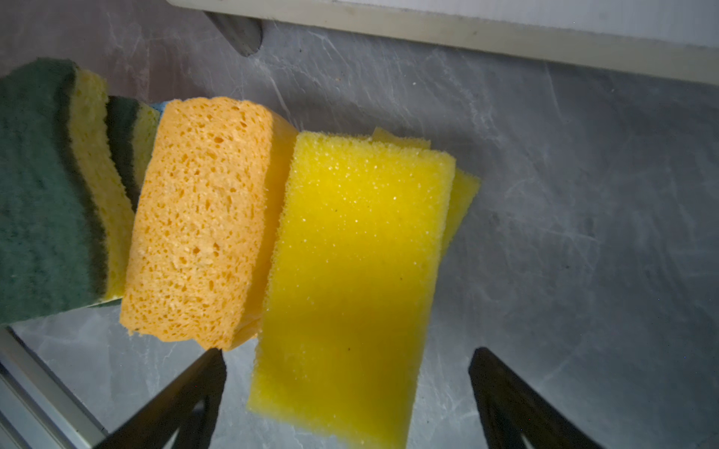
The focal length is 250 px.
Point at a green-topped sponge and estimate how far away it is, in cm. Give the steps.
Position in the image: (66, 211)
Edges: (66, 60), (66, 309)
Size in pixels = 309 - 60 = 249 px
True size ≈ 10.9 cm
Distance = focal length * true size / size in pixels = 250 * 10.9 / 249 = 10.9 cm
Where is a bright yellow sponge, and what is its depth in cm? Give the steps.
Position in the image: (353, 275)
Edges: (270, 274), (431, 304)
Size in pixels = sqrt((431 - 270)^2 + (304 - 274)^2) = 164 px
True size ≈ 6.6 cm
Distance = focal length * true size / size in pixels = 250 * 6.6 / 164 = 10.1 cm
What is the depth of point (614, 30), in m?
0.092
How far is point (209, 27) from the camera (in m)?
0.198
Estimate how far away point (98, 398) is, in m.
0.196
